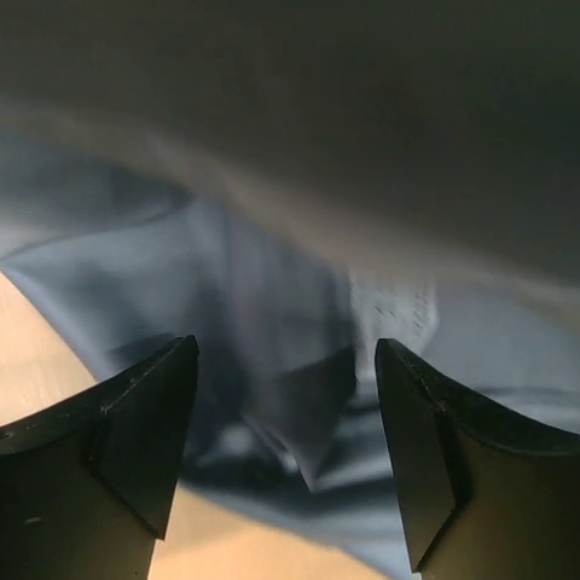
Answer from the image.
### How far is the pillowcase at <216, 277> displaced sideways from the gripper fingers? Tell me briefly.
Maybe 2.3 cm to the left.

### Teleop check — nudging the hand 3.7 cm forward, would it still be short of the pillowcase at <216, 277>? True or false?
false

